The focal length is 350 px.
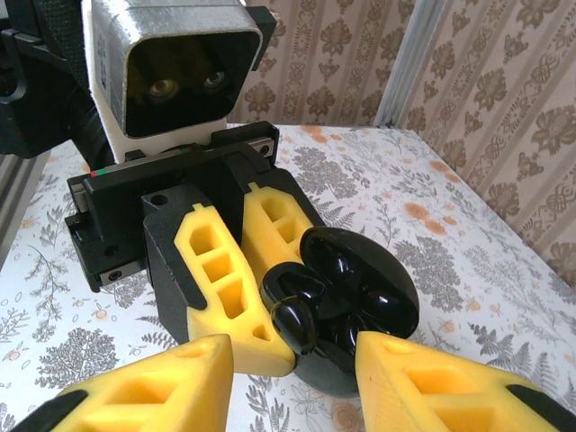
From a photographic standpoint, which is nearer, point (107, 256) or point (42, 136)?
point (107, 256)

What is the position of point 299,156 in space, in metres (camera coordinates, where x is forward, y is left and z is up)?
(0.634, -0.015, 0.107)

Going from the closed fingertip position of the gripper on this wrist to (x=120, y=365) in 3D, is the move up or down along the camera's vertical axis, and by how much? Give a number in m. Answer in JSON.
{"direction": "down", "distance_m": 0.099}

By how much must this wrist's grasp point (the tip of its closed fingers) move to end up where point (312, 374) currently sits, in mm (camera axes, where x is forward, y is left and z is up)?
(21, -6, -17)

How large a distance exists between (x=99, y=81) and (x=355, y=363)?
0.119 meters

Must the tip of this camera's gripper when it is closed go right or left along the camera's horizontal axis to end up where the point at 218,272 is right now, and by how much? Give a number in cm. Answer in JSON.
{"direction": "left", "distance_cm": 2.7}

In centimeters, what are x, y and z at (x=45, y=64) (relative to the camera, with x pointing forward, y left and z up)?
(18.9, 13.4, 8.2)

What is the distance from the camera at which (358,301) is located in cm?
11.8

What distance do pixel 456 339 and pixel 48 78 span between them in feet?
1.434

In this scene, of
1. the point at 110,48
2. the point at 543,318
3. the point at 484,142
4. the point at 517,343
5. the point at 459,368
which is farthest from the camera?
the point at 484,142

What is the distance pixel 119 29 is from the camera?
0.282 feet

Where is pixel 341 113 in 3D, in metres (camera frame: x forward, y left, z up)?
(0.837, -0.121, 0.243)

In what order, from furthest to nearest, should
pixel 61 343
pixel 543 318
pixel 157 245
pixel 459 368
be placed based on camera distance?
1. pixel 543 318
2. pixel 61 343
3. pixel 157 245
4. pixel 459 368

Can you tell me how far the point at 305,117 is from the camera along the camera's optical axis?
0.817 metres

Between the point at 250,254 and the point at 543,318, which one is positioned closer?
the point at 250,254

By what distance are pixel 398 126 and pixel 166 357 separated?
0.873 m

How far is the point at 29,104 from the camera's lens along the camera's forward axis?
19.2 cm

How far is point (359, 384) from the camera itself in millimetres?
91

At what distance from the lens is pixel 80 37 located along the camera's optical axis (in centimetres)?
15.0

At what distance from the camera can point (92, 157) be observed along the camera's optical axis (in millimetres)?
178

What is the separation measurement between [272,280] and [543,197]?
1.877 feet

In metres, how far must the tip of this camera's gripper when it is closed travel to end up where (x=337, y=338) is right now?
0.021

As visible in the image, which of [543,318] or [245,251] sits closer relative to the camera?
[245,251]

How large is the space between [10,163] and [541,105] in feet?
2.544

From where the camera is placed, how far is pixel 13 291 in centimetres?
34.7

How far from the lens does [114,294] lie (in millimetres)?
364

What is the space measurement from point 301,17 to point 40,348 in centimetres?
65.9
